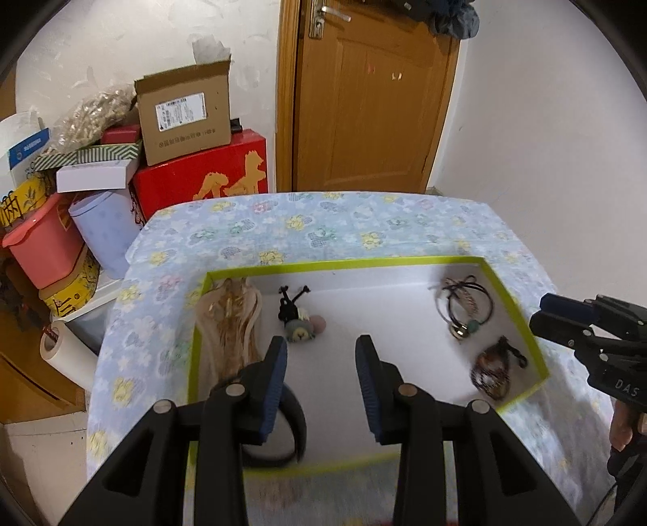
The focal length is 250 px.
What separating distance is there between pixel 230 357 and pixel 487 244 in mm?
367

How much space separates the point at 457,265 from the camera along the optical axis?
0.773ft

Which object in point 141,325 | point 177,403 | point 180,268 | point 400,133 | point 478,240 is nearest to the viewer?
point 177,403

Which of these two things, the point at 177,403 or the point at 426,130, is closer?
the point at 177,403

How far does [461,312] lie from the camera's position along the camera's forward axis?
0.719 feet

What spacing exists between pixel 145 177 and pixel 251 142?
31.6 cm

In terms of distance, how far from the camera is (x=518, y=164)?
0.77 m

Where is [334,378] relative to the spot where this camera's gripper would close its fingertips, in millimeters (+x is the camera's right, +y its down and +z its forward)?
(10, 40, 42)

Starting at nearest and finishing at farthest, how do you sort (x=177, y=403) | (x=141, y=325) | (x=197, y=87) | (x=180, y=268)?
(x=177, y=403)
(x=141, y=325)
(x=180, y=268)
(x=197, y=87)

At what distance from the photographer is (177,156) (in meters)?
0.54

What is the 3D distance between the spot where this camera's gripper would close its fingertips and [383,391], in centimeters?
5.8

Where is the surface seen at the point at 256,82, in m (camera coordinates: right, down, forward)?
(-0.217, -0.666, 0.637)

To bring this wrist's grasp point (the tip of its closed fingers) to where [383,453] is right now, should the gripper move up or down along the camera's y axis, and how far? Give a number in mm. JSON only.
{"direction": "down", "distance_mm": 84}

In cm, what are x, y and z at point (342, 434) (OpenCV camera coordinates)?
(1.5, 10.6, 14.3)

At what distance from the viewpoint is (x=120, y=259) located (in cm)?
51.4

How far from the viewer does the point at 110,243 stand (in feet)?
1.56

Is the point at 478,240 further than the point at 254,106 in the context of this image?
No

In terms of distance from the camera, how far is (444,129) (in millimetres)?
1092

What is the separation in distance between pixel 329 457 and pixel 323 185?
1.09 m

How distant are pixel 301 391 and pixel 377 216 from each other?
0.816 feet

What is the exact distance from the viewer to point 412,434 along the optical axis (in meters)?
0.06

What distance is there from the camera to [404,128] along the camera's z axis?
1.01m

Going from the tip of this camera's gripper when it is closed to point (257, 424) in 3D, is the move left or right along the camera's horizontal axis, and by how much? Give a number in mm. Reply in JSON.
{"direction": "left", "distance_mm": 19}

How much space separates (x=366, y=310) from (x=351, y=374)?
0.206ft

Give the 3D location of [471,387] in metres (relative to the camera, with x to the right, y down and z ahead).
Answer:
(0.128, 0.093, 0.166)

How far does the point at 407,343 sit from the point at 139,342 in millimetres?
235

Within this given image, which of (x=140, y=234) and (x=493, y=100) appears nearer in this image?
(x=140, y=234)
